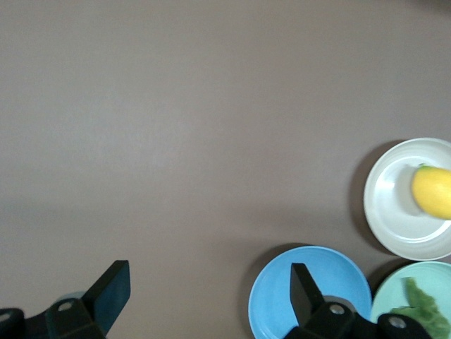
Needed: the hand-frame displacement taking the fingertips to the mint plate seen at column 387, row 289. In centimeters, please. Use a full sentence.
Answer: From the current fingertip position, the mint plate seen at column 387, row 289 is reached by moving 27 centimeters right, 15 centimeters down and 27 centimeters forward.
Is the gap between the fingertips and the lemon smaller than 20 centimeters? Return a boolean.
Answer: False
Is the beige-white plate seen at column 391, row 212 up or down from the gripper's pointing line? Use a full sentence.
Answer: For pointing at the beige-white plate seen at column 391, row 212, the required vertical shift in the gripper's frame is down.
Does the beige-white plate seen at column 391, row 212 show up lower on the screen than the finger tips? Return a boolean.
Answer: False.
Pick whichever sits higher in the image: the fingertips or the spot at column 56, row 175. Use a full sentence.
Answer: In the image, the spot at column 56, row 175 appears higher than the fingertips.
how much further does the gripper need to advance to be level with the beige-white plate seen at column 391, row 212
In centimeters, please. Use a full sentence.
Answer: Ignoring sideways offset, the beige-white plate seen at column 391, row 212 is ahead of the fingertips along the approach axis by 29 centimeters.
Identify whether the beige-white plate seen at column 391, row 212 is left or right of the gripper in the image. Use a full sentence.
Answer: The beige-white plate seen at column 391, row 212 lies to the gripper's right.
